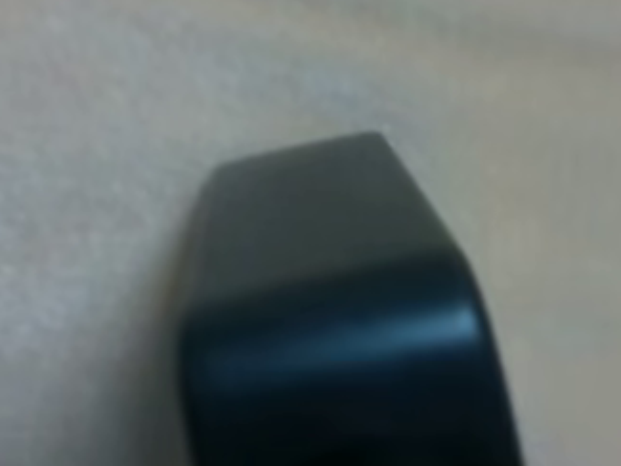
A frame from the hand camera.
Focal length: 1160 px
Along the camera's viewing axis, the point at x=16, y=44 is 21.2 centimeters out.
The straight-line distance between the point at x=64, y=249 and the point at x=413, y=199 is 8.8 centimeters.
Between the point at x=230, y=375 and the point at x=325, y=346, the distance is 1.1 centimeters.
The Euclidean distance from the point at x=386, y=132 to the point at x=16, y=44 measures 6.8 centimeters.
In the comparison between the point at x=325, y=346 and the point at x=413, y=199, the closer to the camera is the point at x=325, y=346.
